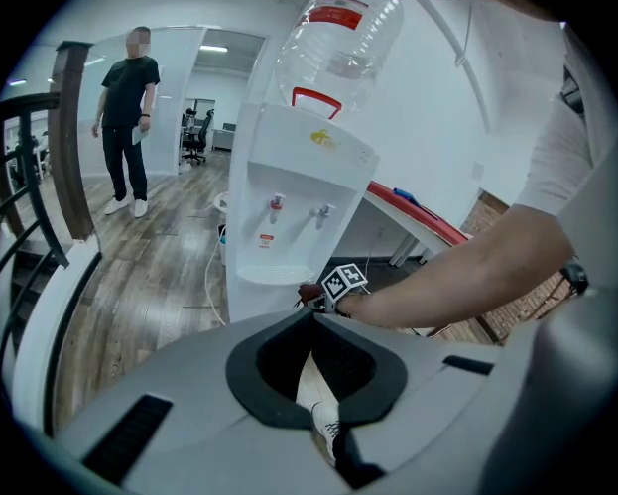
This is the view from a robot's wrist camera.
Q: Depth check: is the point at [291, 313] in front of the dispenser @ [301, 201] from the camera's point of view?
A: Yes.
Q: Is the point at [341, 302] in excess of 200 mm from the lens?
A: Yes.
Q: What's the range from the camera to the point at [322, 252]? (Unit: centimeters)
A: 44.6 cm.
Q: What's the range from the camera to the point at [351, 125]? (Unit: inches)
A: 23.9 in.
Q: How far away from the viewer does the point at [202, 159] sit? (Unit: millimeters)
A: 2640 mm.
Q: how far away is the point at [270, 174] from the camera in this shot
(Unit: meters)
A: 0.257 m.
